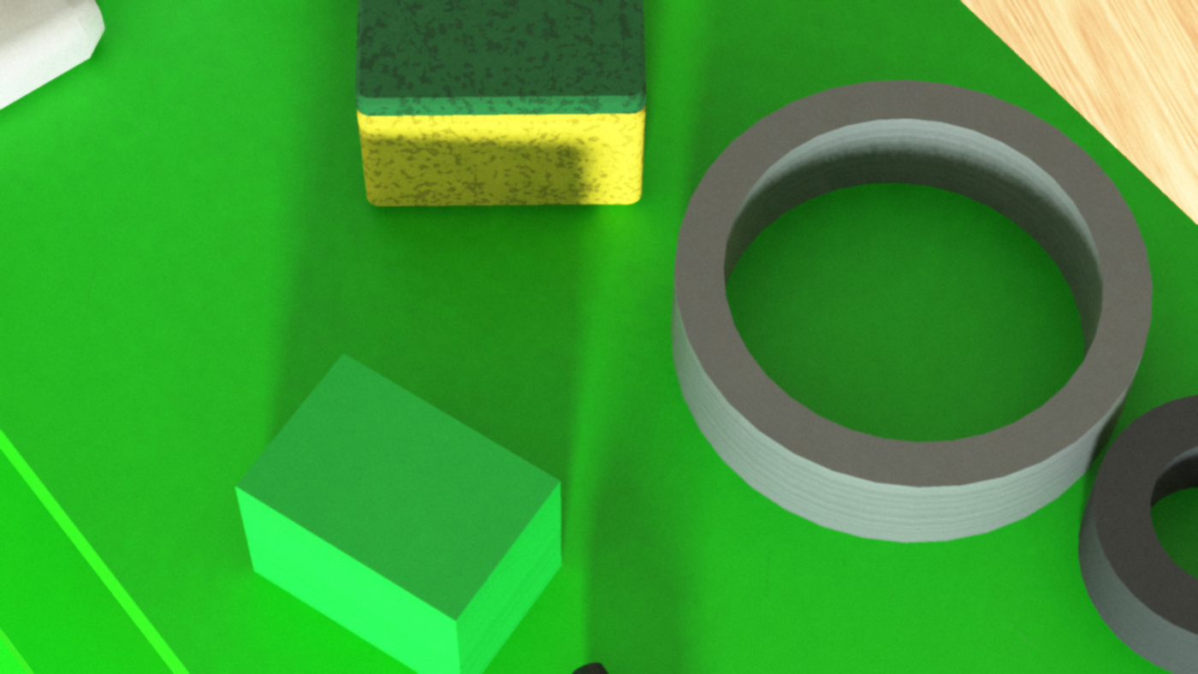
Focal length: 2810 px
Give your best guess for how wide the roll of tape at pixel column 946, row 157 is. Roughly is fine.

94 mm

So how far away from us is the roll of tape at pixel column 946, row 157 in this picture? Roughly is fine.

592 mm

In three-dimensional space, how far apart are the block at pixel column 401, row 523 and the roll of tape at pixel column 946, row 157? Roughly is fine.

150 mm

